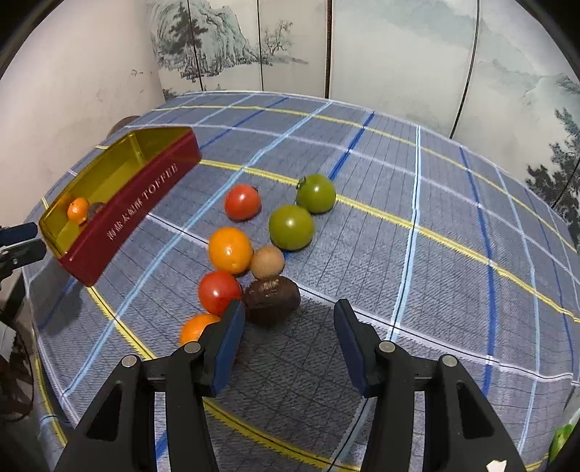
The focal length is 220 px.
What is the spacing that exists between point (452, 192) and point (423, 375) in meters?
0.28

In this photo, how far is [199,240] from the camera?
19.7 cm

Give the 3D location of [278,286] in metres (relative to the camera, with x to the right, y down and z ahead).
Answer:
(-0.006, 0.025, 0.139)

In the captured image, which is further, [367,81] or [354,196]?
[367,81]

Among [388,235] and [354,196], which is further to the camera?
[354,196]

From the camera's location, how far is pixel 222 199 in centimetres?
23.0

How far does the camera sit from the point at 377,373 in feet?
0.21

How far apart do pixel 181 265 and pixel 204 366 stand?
5.21 inches

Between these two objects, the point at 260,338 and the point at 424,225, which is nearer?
the point at 260,338

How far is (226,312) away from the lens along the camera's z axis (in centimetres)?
9.8

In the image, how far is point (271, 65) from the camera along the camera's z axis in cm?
83.0

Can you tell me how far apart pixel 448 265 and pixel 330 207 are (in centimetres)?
13.1

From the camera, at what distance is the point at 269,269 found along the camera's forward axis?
0.519ft

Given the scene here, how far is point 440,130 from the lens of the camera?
57.9 cm

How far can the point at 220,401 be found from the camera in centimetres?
11.6

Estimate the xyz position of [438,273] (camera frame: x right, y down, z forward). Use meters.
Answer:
(0.138, 0.025, 0.170)

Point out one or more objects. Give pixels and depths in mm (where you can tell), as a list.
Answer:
- orange mandarin (78, 210)
- dark brown fruit (271, 300): 134 mm
- small tan fruit (267, 261): 159 mm
- orange fruit (230, 249): 152 mm

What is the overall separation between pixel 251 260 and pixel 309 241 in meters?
0.05
